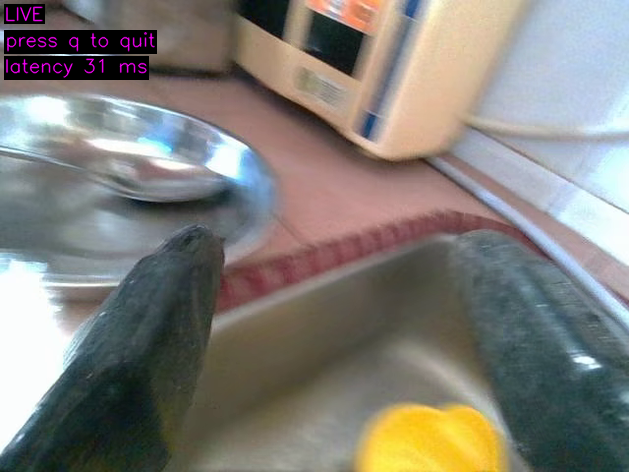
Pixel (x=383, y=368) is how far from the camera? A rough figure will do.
approximately 340 millimetres
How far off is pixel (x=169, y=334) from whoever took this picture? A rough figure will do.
approximately 65 millimetres
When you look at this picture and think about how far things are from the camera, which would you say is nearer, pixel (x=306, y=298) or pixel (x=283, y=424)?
pixel (x=306, y=298)
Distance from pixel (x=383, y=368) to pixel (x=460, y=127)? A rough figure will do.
approximately 243 millimetres
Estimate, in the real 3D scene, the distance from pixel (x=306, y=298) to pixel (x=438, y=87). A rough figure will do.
approximately 193 millimetres
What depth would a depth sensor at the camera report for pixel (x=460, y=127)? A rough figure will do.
approximately 387 millimetres
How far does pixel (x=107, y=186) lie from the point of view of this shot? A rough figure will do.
approximately 217 millimetres
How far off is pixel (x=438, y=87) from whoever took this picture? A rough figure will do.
approximately 296 millimetres
